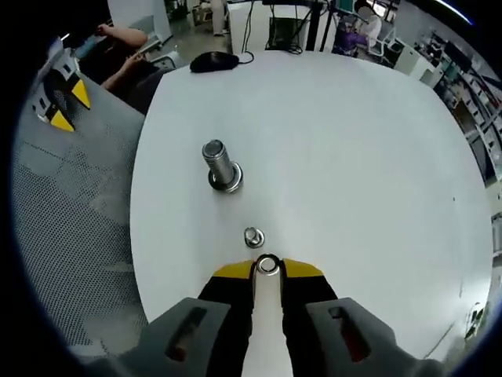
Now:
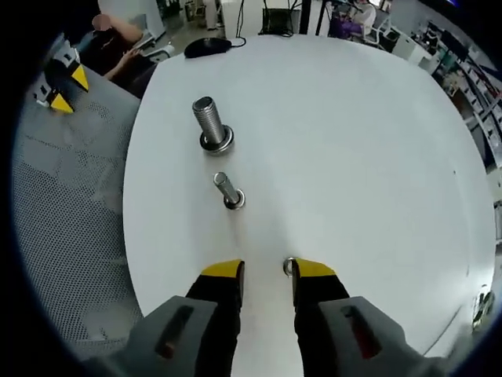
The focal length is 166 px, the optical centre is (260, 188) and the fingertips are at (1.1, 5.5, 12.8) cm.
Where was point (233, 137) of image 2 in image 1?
[241, 176]
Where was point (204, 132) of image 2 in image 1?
[212, 170]
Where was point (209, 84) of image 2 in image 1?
[215, 102]
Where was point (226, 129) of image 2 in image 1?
[234, 166]
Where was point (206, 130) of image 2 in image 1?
[215, 170]
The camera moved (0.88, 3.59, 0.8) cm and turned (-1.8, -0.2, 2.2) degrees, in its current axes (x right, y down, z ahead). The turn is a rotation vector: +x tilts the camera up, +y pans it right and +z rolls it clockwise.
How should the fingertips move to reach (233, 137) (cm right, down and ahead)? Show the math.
Same point in image 1: (241, 176)
Lens distortion: small
With the camera's turn undone = (241, 176) rotated by (1.8, 0.2, -2.2) degrees = (241, 171)
Parallax in y = 171 − 137 = 34 px
Pixels from centre = 171 − 188 = -17 px
Depth = (focal length × move down − pixels from centre × move ahead) / parallax = (166 × 3.59 − (-17) × 0.8) / 34 = (595.94 − (-13.6)) / 34 = 609.54 / 34 = 17.9 cm
Right of the camera ≈ -3.0 cm
Down from the camera ≈ -5.7 cm
From the fingertips = (right, down, depth) − fingertips = (-3.0, -5.7, 17.9) − (1.1, 5.5, 12.8) = (-4.1, -11.2, 5.1) cm
Between the fingers? no
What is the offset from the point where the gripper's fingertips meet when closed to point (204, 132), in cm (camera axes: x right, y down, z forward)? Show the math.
Same point in image 1: (212, 170)
Lens distortion: too large to triangulate
Depth ≈ 14.8 cm
Right of the camera ≈ -5.4 cm
Down from the camera ≈ -5.4 cm
From the fingertips = (right, down, depth) − fingertips = (-5.4, -5.4, 14.8) − (1.1, 5.5, 12.8) = (-6.5, -10.9, 2.0) cm
Between the fingers? no
